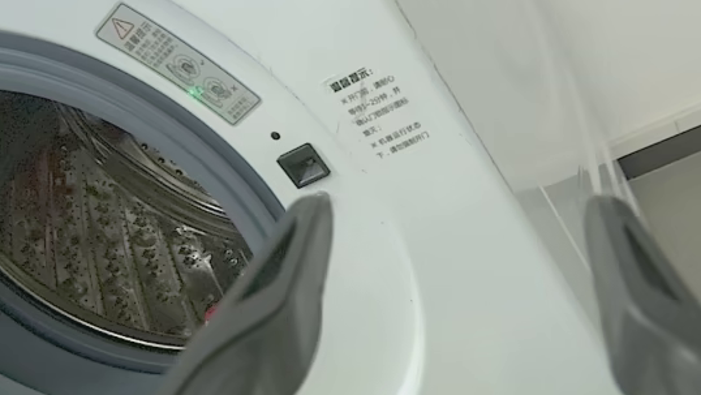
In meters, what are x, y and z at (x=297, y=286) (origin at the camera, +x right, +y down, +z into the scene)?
(-0.007, 0.012, 0.094)

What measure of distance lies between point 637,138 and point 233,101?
759mm

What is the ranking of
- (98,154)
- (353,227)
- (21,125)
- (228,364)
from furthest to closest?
1. (98,154)
2. (21,125)
3. (353,227)
4. (228,364)

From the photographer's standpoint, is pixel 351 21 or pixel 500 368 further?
pixel 500 368

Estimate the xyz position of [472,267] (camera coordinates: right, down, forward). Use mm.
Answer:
(68, 38, 354)

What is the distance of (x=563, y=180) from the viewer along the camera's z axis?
456mm

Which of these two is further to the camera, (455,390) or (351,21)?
(455,390)

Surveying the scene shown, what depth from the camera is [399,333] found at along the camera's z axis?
1.382ft

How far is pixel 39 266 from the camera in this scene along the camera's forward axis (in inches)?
26.28

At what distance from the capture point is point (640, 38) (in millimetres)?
854

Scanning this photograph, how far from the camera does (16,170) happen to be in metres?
0.719

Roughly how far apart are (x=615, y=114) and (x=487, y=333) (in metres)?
0.663

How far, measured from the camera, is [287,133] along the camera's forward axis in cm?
35.4

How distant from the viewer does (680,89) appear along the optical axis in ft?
2.873

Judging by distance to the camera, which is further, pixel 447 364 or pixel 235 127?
pixel 447 364

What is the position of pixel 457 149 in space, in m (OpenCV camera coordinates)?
(0.053, -0.024, 0.313)

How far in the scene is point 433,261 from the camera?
1.171 ft

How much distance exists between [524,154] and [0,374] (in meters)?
0.443

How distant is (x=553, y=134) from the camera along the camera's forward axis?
50.2 cm

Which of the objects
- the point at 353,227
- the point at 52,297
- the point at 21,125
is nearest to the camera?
the point at 353,227

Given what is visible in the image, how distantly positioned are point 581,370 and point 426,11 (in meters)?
0.236

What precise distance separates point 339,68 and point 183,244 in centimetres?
64.1

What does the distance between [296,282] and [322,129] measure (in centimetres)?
25.8
